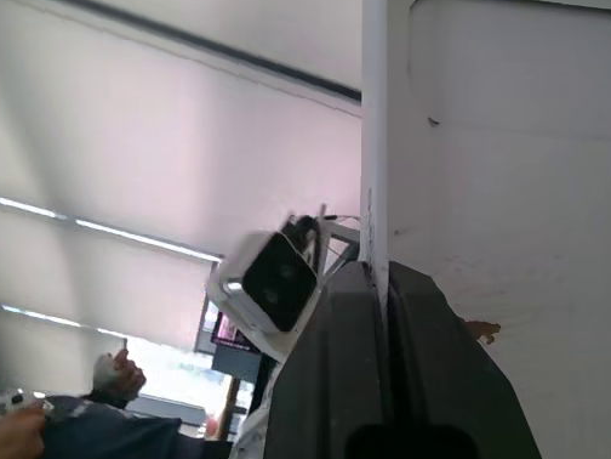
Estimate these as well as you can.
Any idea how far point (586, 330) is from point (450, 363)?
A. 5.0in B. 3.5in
B. 3.5in

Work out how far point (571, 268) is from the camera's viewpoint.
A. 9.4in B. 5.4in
B. 5.4in

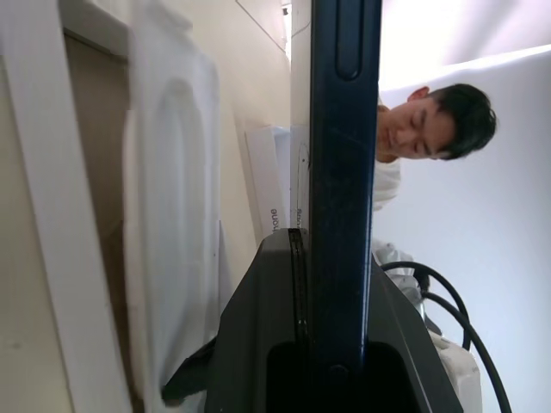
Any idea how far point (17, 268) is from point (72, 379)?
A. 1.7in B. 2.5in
A. 1.7in

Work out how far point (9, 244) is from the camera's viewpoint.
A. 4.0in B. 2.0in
A. 4.0in

